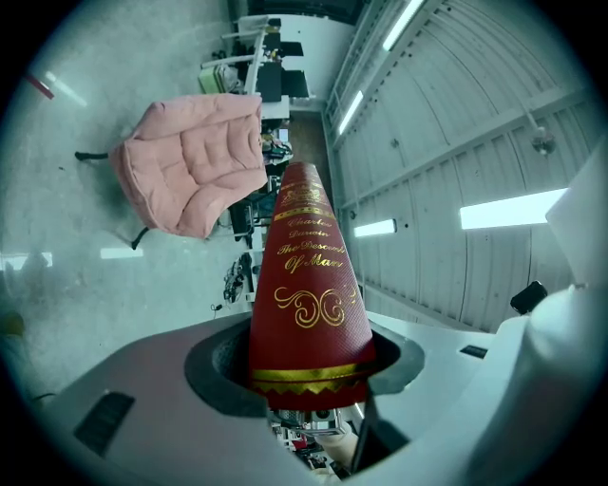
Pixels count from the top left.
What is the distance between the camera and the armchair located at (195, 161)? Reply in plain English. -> It's 25.2 in away.
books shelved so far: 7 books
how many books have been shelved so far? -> 7 books
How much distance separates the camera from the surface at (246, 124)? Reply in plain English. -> The depth is 27.6 in.
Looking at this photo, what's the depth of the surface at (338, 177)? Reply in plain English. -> Depth: 156.4 in.
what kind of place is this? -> it looks like a workshop or warehouse-style room with a smooth grey floor and long strip lights.
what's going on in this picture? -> a fisheye view, turned on its side, shows a dark red book with gold lettering up close at the gripper, with a pink padded chair and cluttered desks in a big room behind it.
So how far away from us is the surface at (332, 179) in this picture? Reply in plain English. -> I'd estimate 154.6 in.
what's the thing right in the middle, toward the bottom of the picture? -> a dark red book with gold lettering
